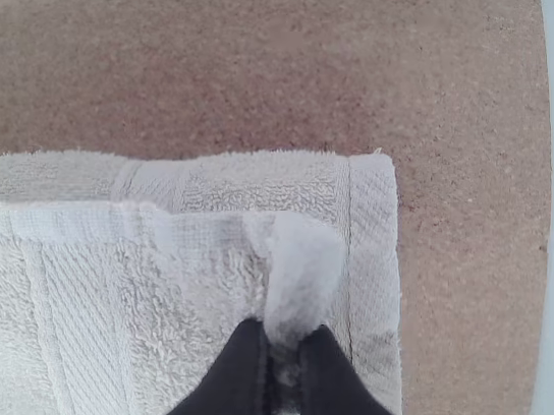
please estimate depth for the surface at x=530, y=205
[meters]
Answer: 0.198 m
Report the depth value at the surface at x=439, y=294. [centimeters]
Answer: 19.7 cm
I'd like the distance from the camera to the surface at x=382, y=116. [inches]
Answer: 7.9 in
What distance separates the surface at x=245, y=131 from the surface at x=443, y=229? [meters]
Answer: 0.080 m
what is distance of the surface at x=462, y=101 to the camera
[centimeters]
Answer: 20.0 cm
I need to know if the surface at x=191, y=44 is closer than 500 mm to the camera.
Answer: yes
